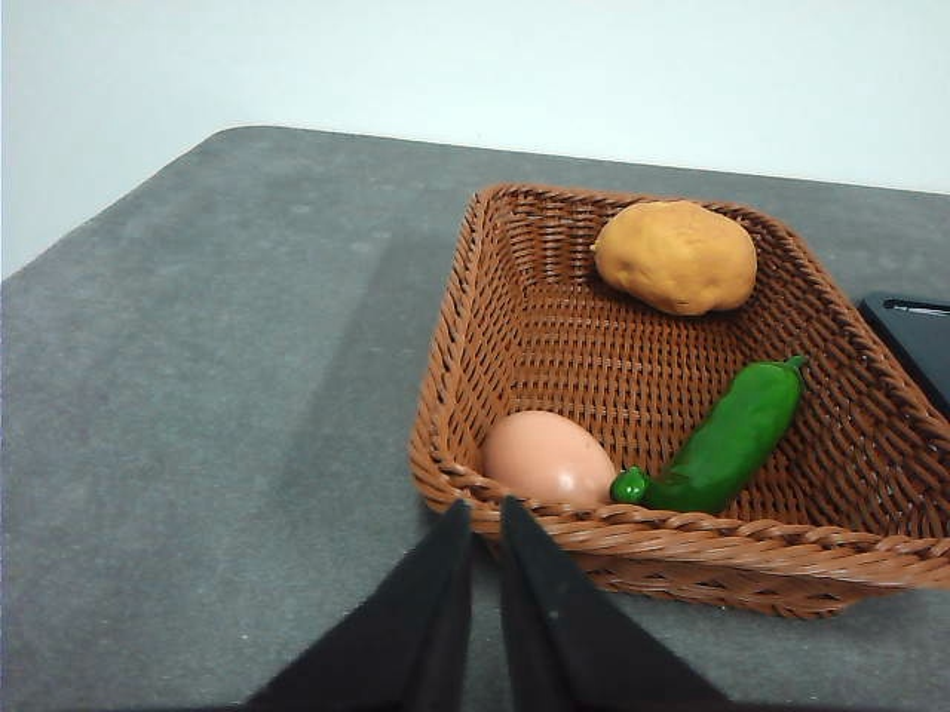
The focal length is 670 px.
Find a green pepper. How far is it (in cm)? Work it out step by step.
Location: (729, 436)
Edge pixels: (702, 420), (751, 476)
Apparent size = √((751 − 702)² + (476 − 420)²) = 74 px
Real size ≈ 2.9 cm
Depth = focal length × real size / apparent size = 670 × 2.9 / 74 = 26.3 cm
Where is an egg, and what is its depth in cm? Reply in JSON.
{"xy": [546, 457], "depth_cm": 24.1}
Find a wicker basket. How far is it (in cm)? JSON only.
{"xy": [512, 321], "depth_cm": 37.7}
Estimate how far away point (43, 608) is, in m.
0.227
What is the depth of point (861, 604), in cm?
25.9
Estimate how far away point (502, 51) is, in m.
0.663
